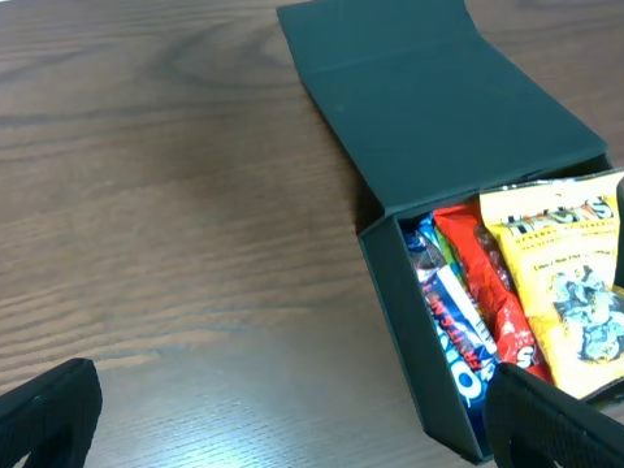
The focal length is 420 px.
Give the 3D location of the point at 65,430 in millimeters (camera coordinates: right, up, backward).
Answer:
(-49, -39, -80)

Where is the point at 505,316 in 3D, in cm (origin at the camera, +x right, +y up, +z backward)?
(15.1, -6.5, -33.8)

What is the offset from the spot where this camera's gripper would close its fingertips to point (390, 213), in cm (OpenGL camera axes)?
(6.3, 4.8, -21.7)

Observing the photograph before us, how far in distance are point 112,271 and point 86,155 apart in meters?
0.106

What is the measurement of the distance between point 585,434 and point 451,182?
27.6 cm

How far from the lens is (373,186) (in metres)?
0.319

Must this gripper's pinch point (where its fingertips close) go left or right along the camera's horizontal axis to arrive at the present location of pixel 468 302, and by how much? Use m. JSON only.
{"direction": "right", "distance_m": 0.123}

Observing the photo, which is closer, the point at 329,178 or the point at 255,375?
the point at 255,375

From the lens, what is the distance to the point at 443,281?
32.5 centimetres

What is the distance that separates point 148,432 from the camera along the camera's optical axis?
0.325 meters

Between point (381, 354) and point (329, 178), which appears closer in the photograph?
point (381, 354)

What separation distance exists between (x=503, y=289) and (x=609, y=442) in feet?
0.972

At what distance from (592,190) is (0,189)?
1.601ft

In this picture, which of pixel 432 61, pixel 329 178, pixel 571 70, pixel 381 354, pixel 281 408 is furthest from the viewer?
pixel 571 70

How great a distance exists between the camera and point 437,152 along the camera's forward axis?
34.3 centimetres

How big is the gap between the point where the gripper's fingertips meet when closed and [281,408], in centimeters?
27.5

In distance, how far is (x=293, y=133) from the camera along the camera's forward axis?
397 millimetres

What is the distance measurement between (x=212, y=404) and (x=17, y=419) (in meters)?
0.294

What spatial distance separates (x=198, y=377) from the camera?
1.114 feet

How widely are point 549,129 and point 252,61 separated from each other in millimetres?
270

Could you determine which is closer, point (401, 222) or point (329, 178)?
point (401, 222)

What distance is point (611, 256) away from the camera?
34.4cm

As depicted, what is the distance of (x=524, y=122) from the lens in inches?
14.32

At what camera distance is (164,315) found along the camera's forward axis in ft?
1.130

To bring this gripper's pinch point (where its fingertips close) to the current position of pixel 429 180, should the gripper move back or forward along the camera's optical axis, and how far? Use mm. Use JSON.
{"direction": "forward", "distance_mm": 231}

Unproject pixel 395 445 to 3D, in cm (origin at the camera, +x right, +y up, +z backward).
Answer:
(7.0, -17.8, -35.7)

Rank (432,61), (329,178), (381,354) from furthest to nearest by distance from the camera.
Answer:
(432,61), (329,178), (381,354)
